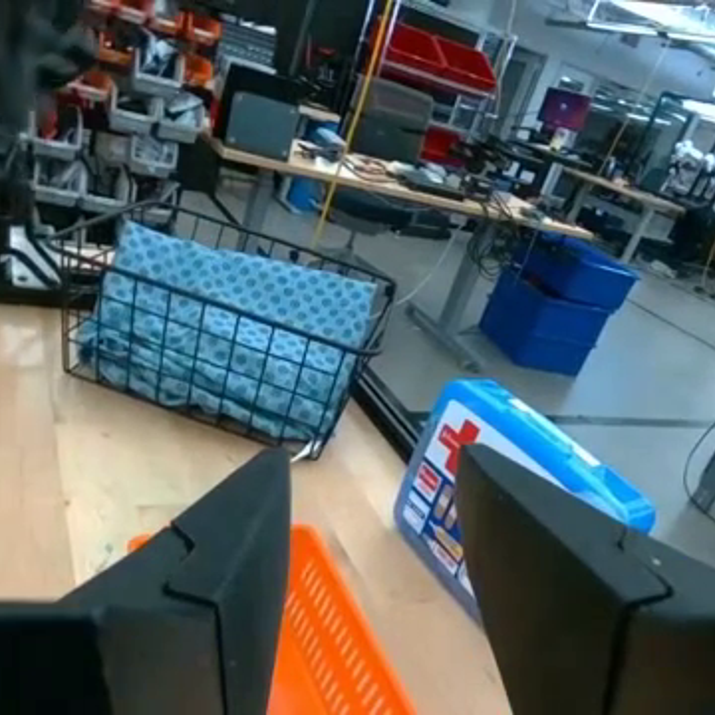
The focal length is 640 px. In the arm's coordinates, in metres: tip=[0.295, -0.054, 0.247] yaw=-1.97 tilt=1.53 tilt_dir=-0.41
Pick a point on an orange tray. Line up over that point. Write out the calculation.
Orange tray: at (334, 674)
Where the gripper would land: below the image
Offset right in the image ~ 0.057 m
Offset up in the image ~ 0.160 m
Image right, in the arm's axes = (cos(yaw), sin(yaw)) = (cos(-1.97), sin(-1.97)) = (-0.389, -0.921)
Image up, in the arm's axes = (-sin(yaw), cos(yaw)) = (0.921, -0.389)
Move = offset right * image right + offset up * image up = 0.057 * (-0.389, -0.921) + 0.160 * (0.921, -0.389) = (0.125, -0.115) m
New position = tip + move = (0.295, -0.054) + (0.125, -0.115) = (0.420, -0.169) m
Distance to move = sqrt(0.125**2 + (-0.115)**2) = 0.170 m
Lined up already (within 0.02 m)? 0.170 >= 0.02, so no
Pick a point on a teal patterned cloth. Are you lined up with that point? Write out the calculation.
Teal patterned cloth: at (197, 356)
Where the gripper would land: below the image
Offset right in the image ~ -0.068 m
Offset up in the image ~ 0.402 m
Image right, in the arm's axes = (cos(yaw), sin(yaw)) = (cos(-1.97), sin(-1.97)) = (-0.389, -0.921)
Image up, in the arm's axes = (-sin(yaw), cos(yaw)) = (0.921, -0.389)
Move = offset right * image right + offset up * image up = -0.068 * (-0.389, -0.921) + 0.402 * (0.921, -0.389) = (0.397, -0.094) m
New position = tip + move = (0.295, -0.054) + (0.397, -0.094) = (0.692, -0.148) m
Distance to move = sqrt(0.397**2 + (-0.094)**2) = 0.408 m
Lined up (within 0.02 m)? 0.408 >= 0.02, so no
